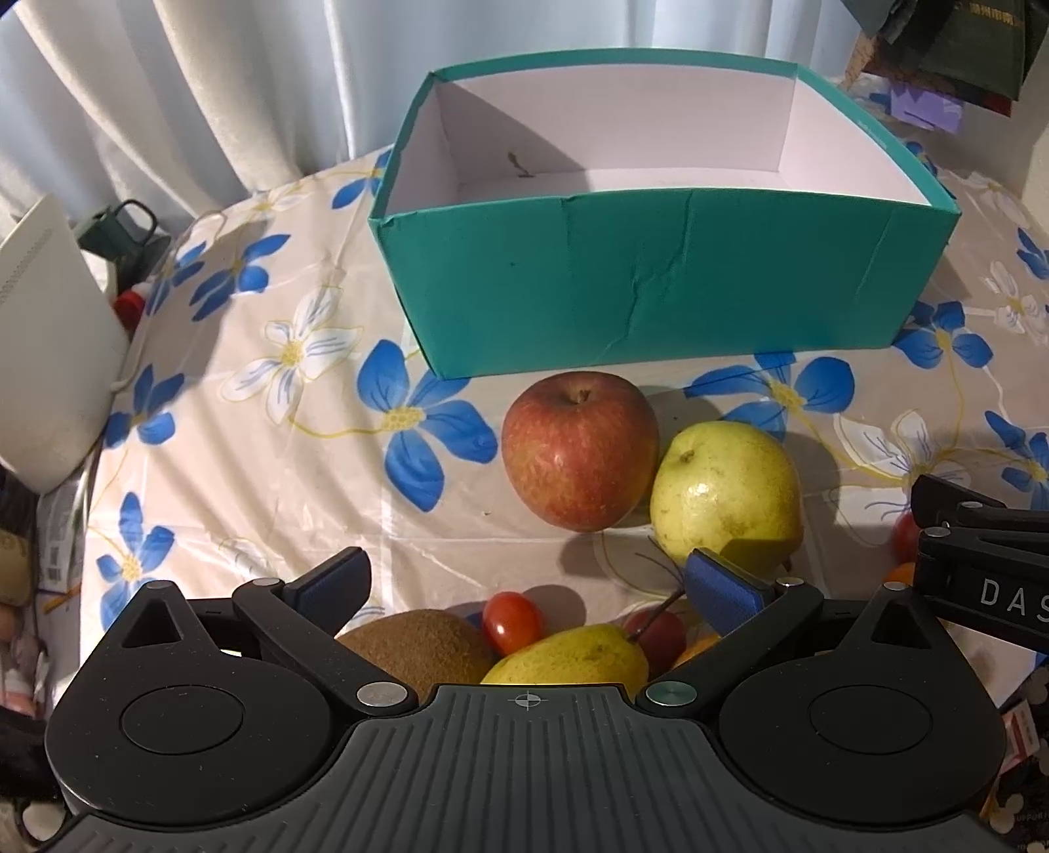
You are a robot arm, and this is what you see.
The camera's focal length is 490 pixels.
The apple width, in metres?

The width across the apple works out to 0.062 m.

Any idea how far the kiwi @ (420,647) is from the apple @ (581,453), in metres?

From the kiwi to the apple it is 0.092 m.

